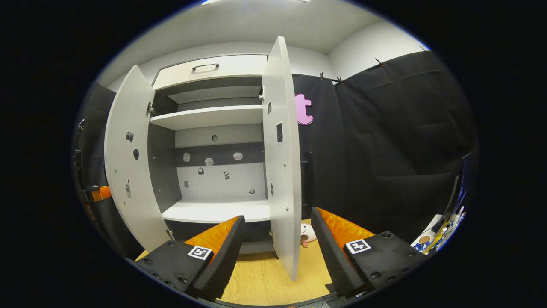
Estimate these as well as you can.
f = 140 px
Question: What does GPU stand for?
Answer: Graphics processing unit

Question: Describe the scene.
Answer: A pale cabinet with two doors and a drawer on top stands against a wall, with shelves inside and small dark marks or stickers on its surfaces. Black fabric hangs to the right, and a pink cut-out shape is visible beside the cabinet. Two black and orange gripper fingers reach in from the bottom, above a light wooden floor.

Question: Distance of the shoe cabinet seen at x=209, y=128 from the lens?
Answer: 251 mm

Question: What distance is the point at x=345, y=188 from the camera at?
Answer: 407 mm

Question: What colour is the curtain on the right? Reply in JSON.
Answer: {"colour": "black"}

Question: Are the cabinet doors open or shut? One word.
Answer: Open

